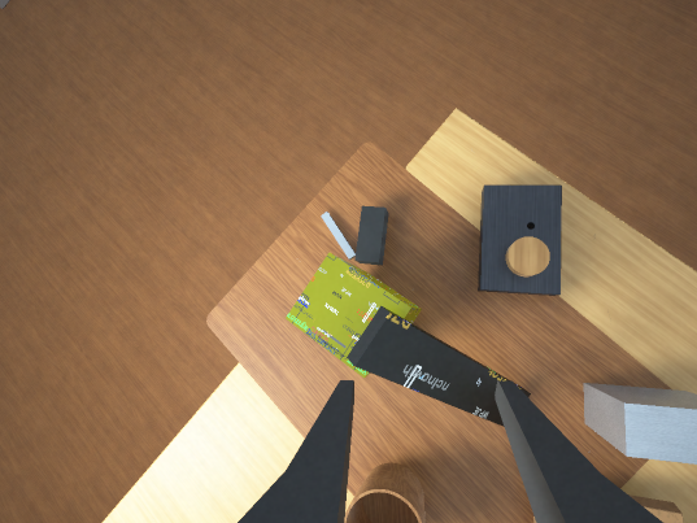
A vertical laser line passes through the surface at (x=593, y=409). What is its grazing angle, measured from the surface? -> 0°
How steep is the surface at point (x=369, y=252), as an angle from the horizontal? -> 0°
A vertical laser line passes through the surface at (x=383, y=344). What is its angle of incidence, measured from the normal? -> 48°
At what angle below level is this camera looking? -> 73°
